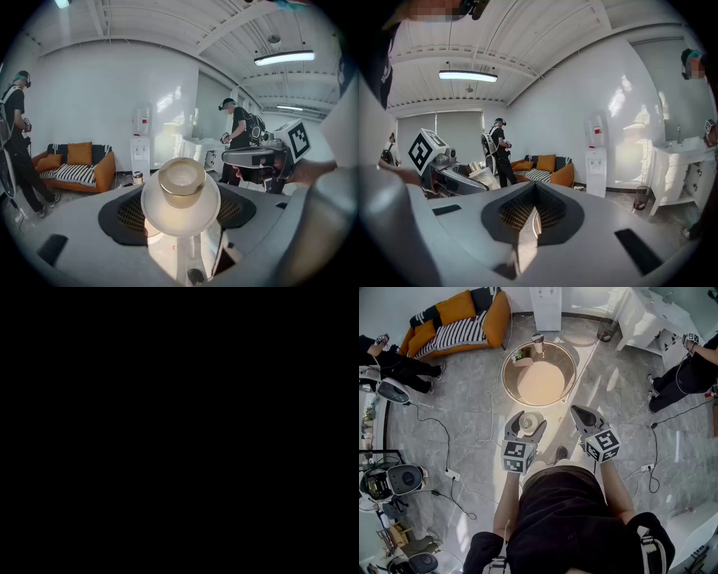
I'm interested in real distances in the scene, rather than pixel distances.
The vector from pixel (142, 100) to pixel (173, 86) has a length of 69cm.
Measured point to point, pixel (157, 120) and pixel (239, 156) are 161cm apart.
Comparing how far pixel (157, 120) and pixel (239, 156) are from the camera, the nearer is pixel (239, 156).
